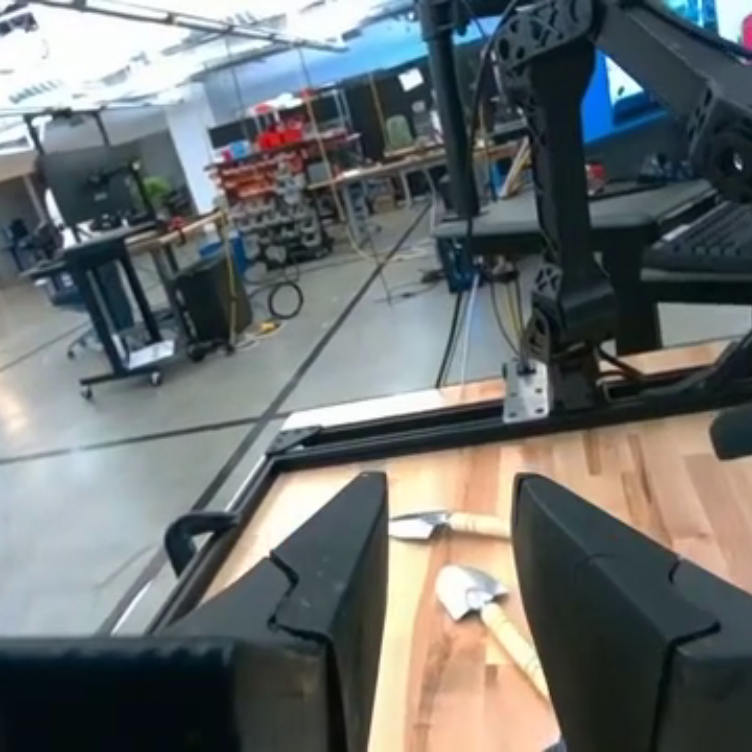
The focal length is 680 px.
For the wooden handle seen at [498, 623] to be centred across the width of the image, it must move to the left.
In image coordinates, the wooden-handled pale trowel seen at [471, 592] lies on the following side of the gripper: right.
